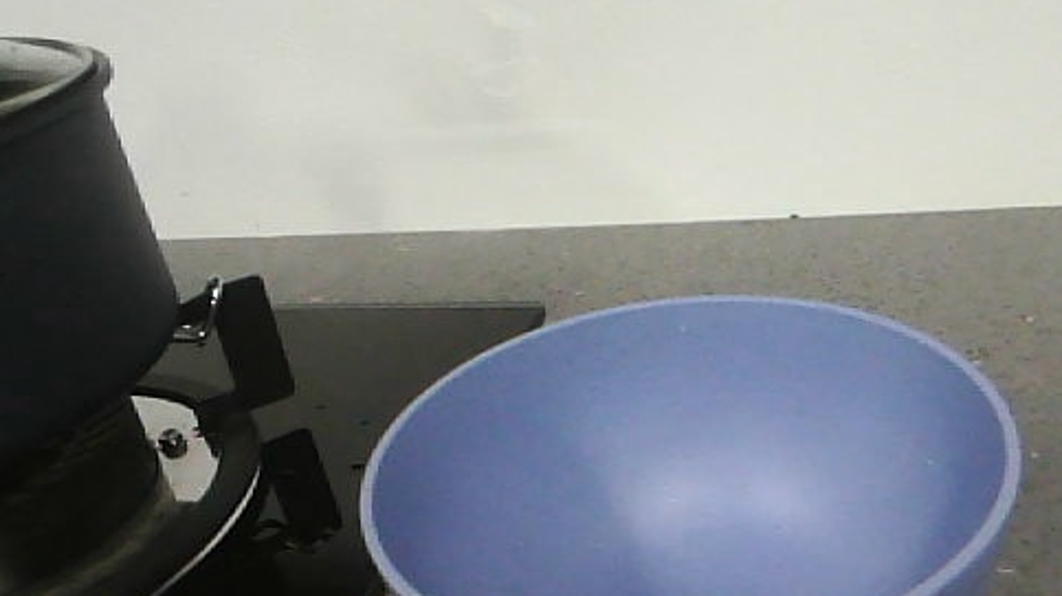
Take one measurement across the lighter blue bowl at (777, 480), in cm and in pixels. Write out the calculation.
Physical size: about 13.5 cm
Edge pixels: (365, 483), (992, 560)
Size in the image = sqrt((992 - 365)^2 + (560 - 483)^2) = 632 px
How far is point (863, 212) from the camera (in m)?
0.554
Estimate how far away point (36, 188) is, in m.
0.279
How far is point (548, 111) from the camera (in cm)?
55.2
